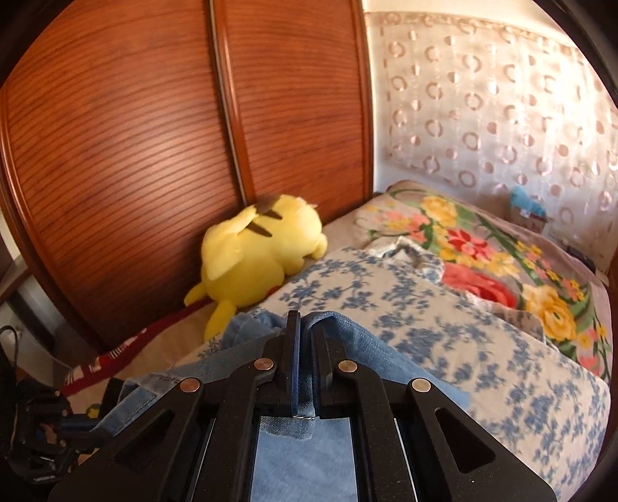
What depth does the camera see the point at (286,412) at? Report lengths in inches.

2.7 inches.

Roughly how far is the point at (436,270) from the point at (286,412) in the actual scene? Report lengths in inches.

27.8 inches.

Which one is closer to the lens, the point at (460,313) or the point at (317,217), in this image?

The point at (460,313).

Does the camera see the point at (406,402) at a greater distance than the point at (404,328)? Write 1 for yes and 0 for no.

0

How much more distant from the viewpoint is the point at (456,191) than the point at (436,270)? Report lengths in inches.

37.4 inches.

